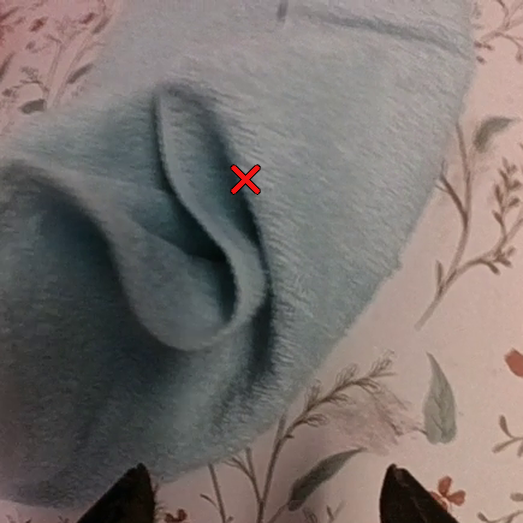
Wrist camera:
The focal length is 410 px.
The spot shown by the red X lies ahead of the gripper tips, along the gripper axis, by 4.8 cm.
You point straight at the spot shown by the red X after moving 0.6 cm left and 6.5 cm up.
